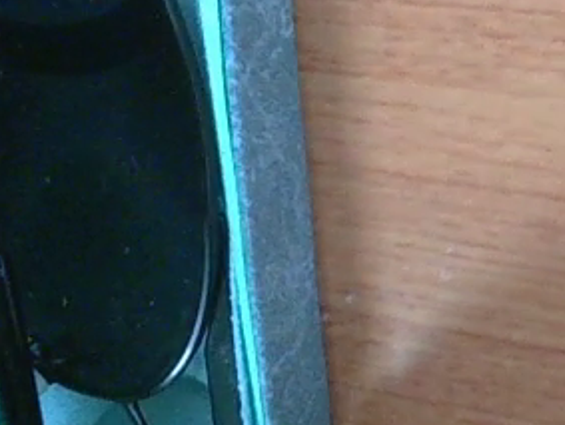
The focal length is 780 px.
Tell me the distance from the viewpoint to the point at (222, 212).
9.0 centimetres.

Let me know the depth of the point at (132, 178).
9.5 centimetres.

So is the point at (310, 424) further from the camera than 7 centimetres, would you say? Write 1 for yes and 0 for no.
1

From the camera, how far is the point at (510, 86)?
8.2 centimetres.

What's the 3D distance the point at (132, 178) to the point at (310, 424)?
3.6 centimetres.

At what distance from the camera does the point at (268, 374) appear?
8.6 centimetres.

